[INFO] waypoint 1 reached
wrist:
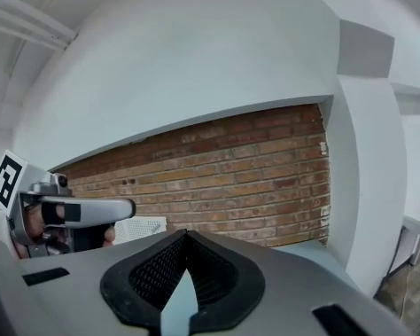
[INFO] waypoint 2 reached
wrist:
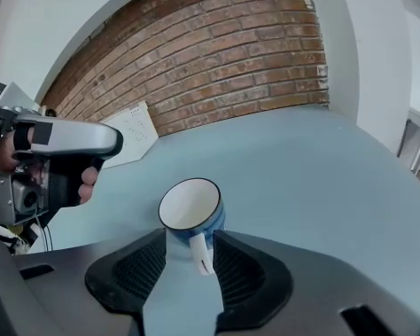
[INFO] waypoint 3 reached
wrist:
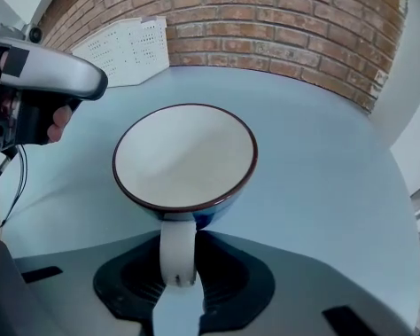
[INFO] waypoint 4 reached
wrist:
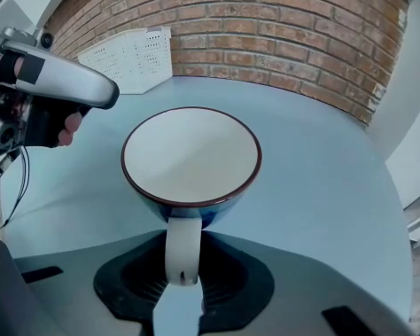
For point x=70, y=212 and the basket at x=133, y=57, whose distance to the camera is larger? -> The basket at x=133, y=57
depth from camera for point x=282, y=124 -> 12.1 inches
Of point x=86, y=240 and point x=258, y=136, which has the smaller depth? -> Point x=86, y=240
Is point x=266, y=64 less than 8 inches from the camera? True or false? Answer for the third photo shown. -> False
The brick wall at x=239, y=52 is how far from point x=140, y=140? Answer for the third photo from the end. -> 22.2 inches
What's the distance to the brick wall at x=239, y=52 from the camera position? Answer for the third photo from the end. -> 17.5 inches
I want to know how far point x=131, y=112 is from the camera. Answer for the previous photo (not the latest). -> 10.8 inches
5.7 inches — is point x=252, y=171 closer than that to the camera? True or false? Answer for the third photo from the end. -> False
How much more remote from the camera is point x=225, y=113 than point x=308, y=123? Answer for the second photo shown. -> 7.5 inches
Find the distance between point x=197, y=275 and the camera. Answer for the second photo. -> 6.6 inches
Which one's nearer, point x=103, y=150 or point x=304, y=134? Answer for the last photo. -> Point x=103, y=150
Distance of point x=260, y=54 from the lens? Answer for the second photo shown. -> 17.4 inches
